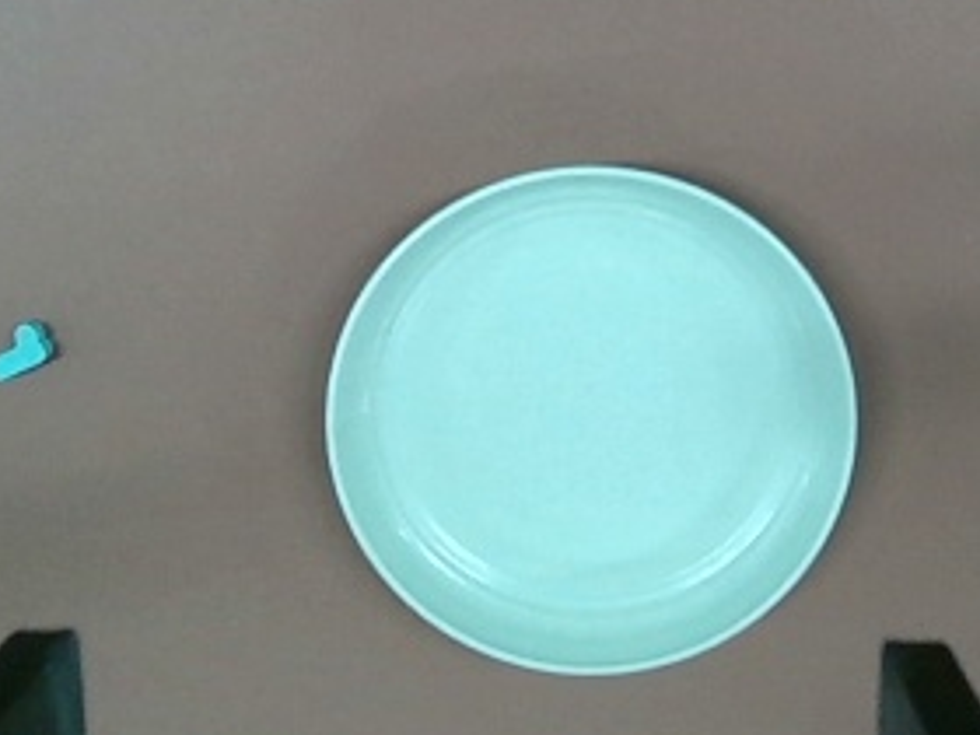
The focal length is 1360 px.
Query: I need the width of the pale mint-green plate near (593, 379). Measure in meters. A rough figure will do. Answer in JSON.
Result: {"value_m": 0.20}
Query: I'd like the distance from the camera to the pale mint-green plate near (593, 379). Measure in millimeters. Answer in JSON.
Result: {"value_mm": 524}
